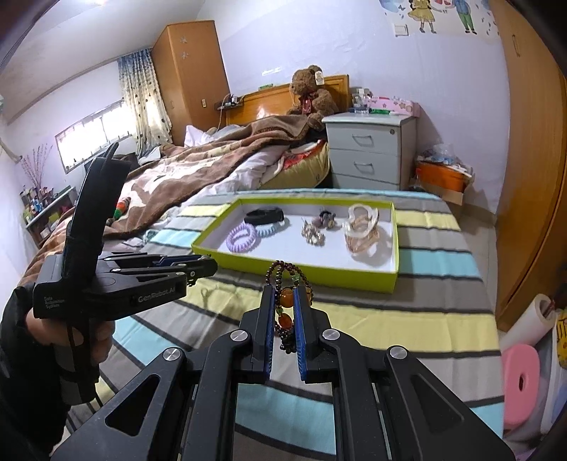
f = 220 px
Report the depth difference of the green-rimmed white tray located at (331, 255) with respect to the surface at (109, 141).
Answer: roughly -157.5 cm
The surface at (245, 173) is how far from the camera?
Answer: roughly 79.9 cm
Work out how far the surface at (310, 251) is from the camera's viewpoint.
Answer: roughly 29.4 cm
